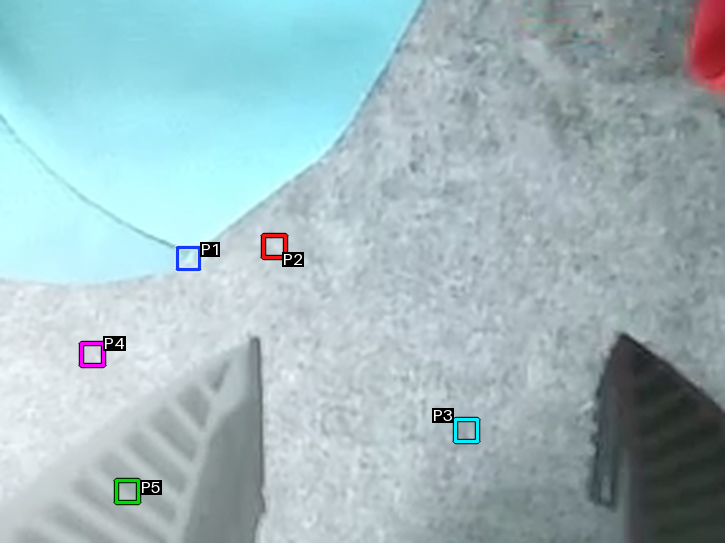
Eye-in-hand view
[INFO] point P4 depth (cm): 21.9
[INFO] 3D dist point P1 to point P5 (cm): 11.3
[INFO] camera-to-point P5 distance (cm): 10.0
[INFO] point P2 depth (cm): 21.0
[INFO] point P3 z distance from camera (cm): 22.6
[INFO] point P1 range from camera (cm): 21.1
